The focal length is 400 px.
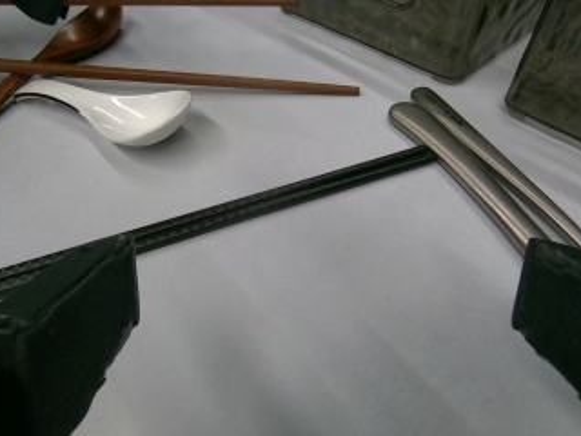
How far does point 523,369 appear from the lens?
0.123 metres

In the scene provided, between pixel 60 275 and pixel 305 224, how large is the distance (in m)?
0.110

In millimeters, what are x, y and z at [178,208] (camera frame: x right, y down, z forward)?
(-50, -4, 176)

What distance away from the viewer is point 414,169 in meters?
0.178

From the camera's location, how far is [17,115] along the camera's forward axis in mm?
231

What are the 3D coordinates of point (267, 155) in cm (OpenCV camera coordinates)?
(-1.1, -3.1, 19.3)

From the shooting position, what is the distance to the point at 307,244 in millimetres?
158

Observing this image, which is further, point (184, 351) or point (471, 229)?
point (471, 229)

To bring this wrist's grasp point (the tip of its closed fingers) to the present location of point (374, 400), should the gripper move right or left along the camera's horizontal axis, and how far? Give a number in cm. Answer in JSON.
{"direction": "right", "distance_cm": 1.9}

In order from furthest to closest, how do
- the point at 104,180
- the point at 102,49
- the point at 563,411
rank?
the point at 102,49
the point at 104,180
the point at 563,411

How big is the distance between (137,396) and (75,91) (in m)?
0.173

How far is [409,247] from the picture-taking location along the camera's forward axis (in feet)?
0.504

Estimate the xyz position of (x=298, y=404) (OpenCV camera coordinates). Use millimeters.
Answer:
(2, 57, 121)

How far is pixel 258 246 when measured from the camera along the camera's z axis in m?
0.159

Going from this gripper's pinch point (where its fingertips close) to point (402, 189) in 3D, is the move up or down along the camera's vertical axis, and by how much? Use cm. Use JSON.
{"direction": "up", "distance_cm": 1.9}

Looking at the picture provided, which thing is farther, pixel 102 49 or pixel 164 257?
pixel 102 49

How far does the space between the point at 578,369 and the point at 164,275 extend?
0.131 metres

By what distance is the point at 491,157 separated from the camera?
0.176 meters

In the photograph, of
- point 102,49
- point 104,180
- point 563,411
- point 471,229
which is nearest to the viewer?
point 563,411

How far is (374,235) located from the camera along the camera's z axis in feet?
0.520

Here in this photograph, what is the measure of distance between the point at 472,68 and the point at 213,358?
199mm

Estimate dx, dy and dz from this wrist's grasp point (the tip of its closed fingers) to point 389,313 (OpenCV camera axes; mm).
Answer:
(27, 27, 25)

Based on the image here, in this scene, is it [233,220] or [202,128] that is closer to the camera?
[233,220]

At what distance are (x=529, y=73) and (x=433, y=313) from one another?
0.407 ft

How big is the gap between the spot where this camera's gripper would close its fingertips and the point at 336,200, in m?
0.062

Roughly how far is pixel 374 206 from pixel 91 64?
21.7cm

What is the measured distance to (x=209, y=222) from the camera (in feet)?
0.547
